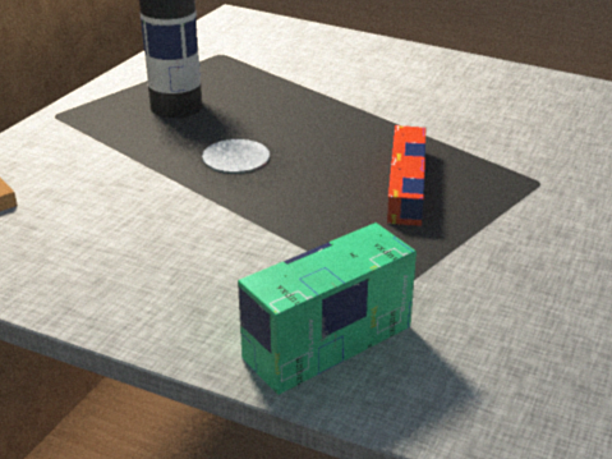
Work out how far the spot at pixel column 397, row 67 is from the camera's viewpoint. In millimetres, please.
roughly 1490mm
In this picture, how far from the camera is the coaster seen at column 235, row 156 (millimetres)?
roughly 1225mm
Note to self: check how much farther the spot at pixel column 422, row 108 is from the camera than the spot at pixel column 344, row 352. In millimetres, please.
roughly 480mm
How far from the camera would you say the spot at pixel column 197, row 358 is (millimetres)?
roughly 896mm
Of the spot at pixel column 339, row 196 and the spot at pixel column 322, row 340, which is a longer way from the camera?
the spot at pixel column 339, row 196
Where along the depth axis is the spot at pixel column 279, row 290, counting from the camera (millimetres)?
roughly 826mm
